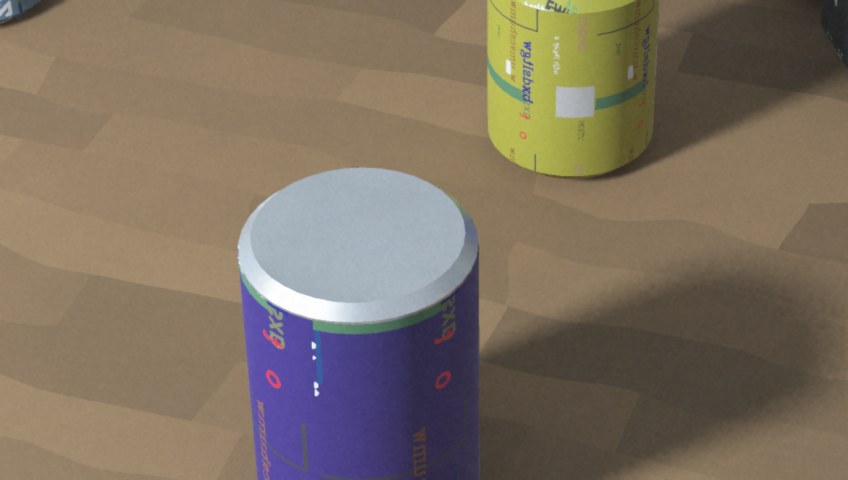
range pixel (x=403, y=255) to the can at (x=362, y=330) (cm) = 2.9
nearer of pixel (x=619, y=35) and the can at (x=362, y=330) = can at (x=362, y=330)
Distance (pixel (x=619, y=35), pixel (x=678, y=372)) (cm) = 13.1
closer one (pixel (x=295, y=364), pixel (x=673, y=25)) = pixel (x=295, y=364)
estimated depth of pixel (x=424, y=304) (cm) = 71.2
